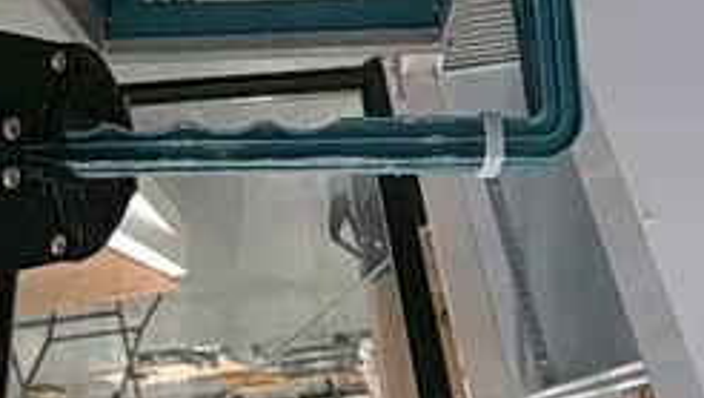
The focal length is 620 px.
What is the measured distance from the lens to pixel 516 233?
33.05 inches

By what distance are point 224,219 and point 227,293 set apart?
0.104 metres

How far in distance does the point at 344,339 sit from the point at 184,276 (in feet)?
0.748

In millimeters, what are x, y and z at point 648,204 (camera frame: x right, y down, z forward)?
(134, 2, 287)

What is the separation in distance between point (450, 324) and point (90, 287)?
1.555 feet

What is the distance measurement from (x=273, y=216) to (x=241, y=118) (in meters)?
0.152

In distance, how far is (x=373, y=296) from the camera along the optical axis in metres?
0.836

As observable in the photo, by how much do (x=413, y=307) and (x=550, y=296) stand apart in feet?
0.545

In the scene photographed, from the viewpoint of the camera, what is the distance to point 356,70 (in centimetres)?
91.4

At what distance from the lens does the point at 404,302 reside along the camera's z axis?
2.647 ft

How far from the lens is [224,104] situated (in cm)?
89.3

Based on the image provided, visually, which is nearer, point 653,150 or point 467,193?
point 653,150

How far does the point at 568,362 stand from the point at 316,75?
1.653 feet

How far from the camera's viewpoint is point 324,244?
0.858m

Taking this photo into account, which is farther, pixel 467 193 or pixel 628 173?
pixel 467 193

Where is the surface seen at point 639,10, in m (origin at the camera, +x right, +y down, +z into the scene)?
(0.154, -0.102, 0.331)

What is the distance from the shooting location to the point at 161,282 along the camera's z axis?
0.828 metres

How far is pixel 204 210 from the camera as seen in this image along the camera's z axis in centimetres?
86.5

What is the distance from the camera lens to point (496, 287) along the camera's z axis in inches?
32.22

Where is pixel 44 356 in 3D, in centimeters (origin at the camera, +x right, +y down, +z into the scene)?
(-38.9, 19.9, 78.3)

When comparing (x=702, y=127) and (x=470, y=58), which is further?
(x=470, y=58)
